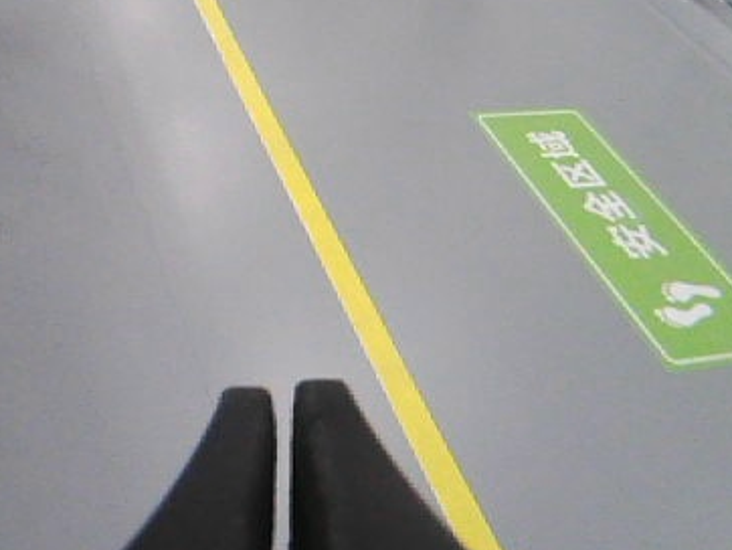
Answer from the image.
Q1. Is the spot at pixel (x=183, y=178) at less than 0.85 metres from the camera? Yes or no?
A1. No.

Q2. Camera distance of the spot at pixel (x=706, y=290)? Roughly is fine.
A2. 1.9 metres.

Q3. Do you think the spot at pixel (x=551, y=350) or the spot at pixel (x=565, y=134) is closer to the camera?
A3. The spot at pixel (x=551, y=350).

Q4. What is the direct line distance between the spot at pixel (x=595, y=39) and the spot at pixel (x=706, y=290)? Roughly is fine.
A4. 1.0 metres.

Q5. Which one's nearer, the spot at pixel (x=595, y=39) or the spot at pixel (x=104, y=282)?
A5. The spot at pixel (x=104, y=282).

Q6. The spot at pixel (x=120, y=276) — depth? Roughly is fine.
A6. 1.6 metres.

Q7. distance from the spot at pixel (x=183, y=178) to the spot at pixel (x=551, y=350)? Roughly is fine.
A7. 0.7 metres.

